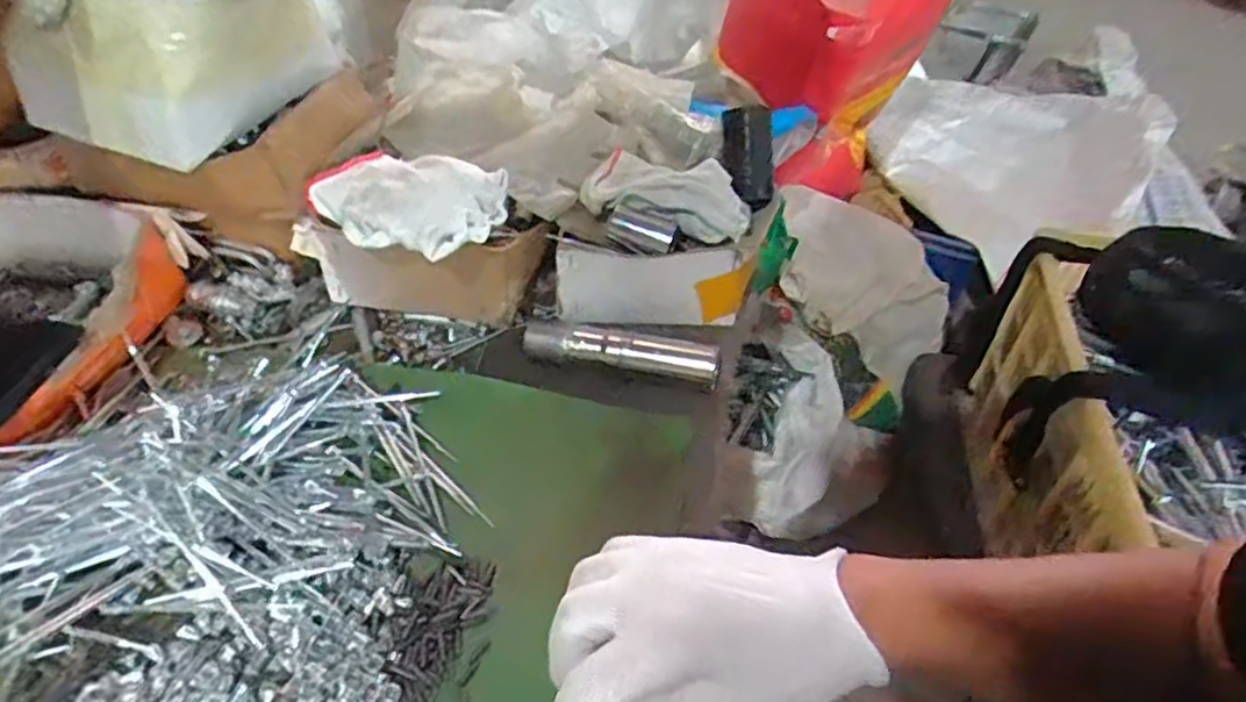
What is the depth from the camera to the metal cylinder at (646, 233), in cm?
46.9
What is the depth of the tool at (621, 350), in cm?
46.3
